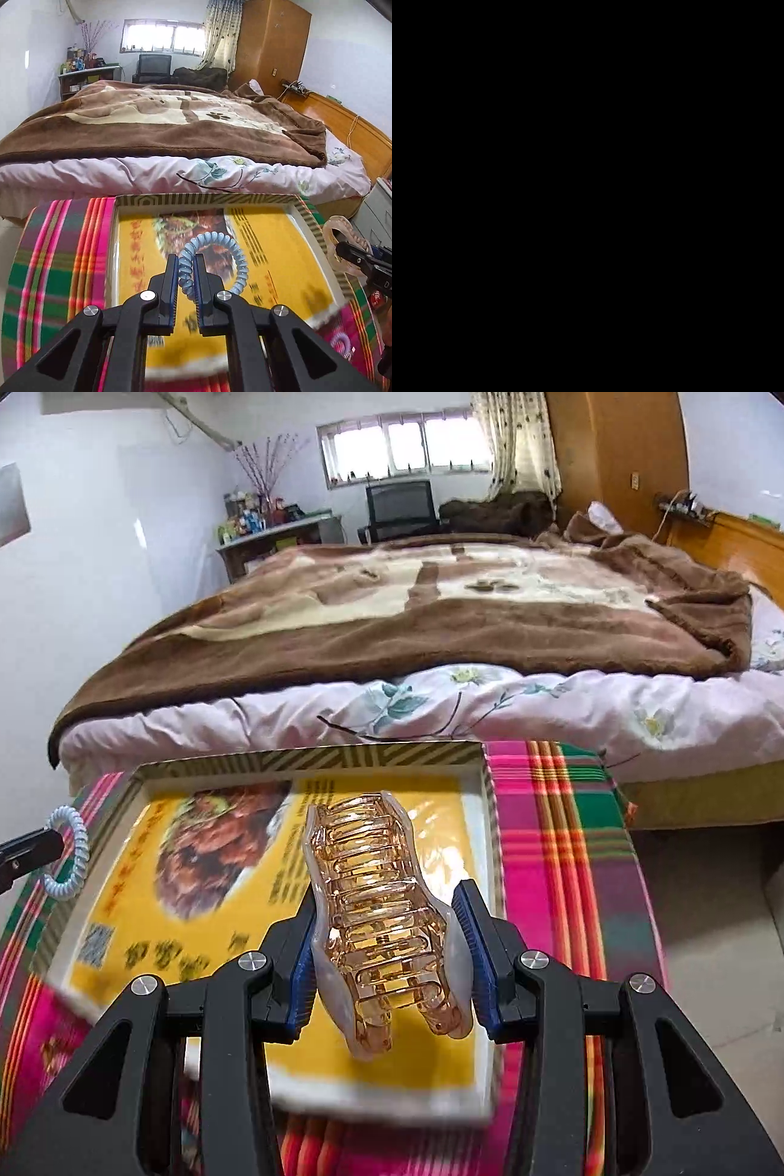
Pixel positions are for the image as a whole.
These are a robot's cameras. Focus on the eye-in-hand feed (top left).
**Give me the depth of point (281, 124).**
Approx. 1200 mm

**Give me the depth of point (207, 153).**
Approx. 565 mm

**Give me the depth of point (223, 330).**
Approx. 60 mm

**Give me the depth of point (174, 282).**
Approx. 85 mm

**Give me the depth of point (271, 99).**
Approx. 1479 mm

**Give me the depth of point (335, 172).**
Approx. 728 mm

